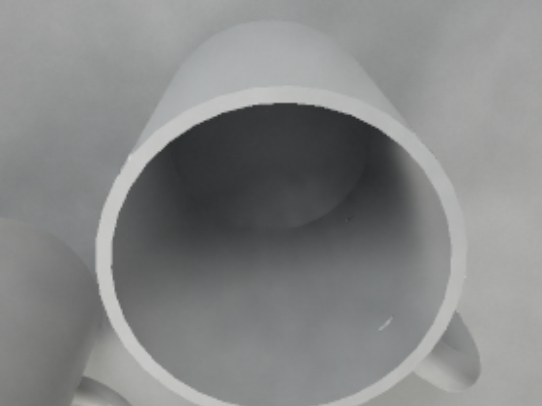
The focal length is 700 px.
The camera is separated from the mug at [284, 236] by 24 cm.
Along the optical axis, point [373, 179] lies beyond point [144, 309] by 7 cm.
The estimated depth of point [525, 6] from the camera is 22 cm.
